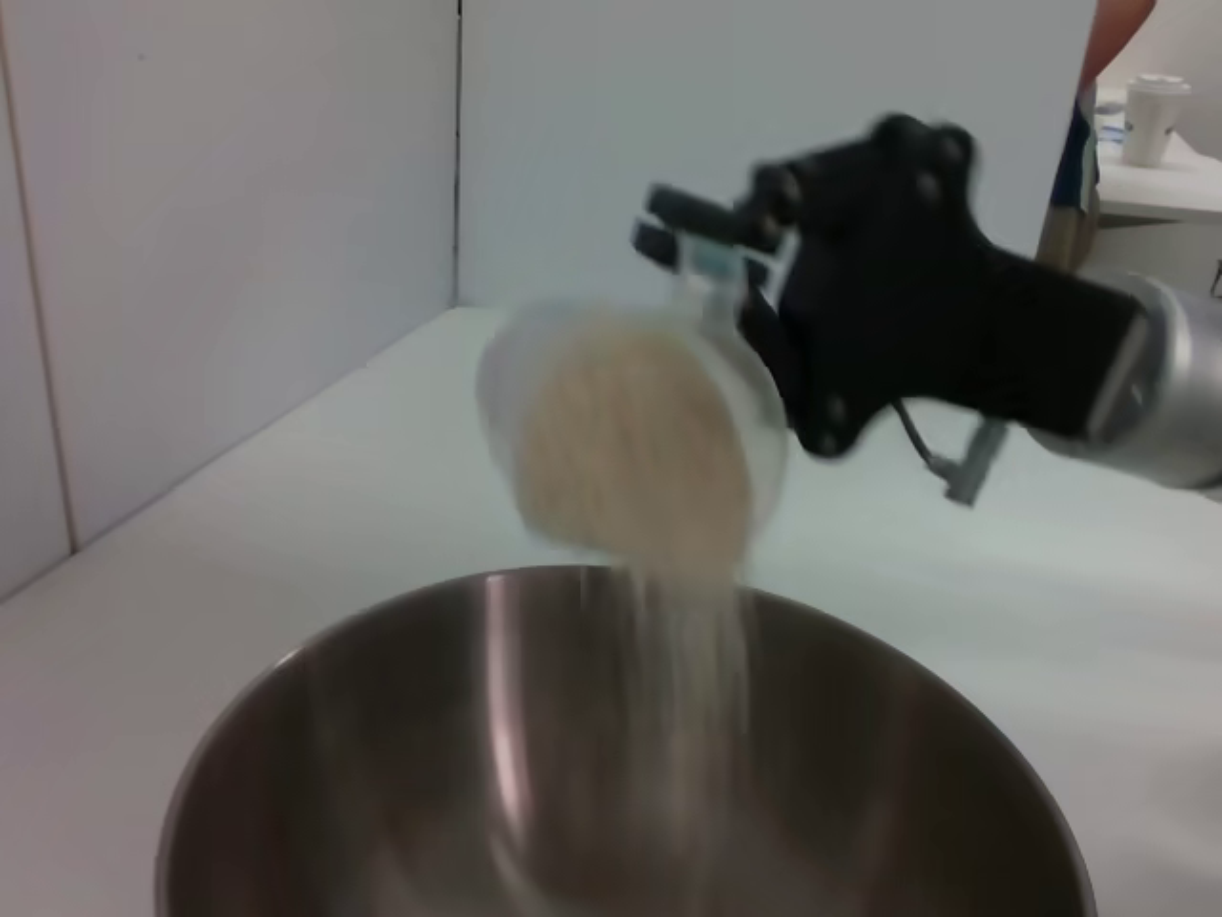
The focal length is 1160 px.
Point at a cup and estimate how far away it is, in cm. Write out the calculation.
Location: (1156, 96)
Edge pixels: (1149, 166), (1161, 75)
Span in the image = sqrt((1161 - 1149)^2 + (166 - 75)^2) = 92 px
Physical span ≈ 12.7 cm
Depth = focal length * physical span / span in the image = 1160 * 12.7 / 92 = 160.1 cm
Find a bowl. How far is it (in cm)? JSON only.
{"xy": [426, 765], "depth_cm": 36.9}
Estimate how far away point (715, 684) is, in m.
0.38
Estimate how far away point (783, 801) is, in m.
0.37
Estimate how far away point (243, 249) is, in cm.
60.1
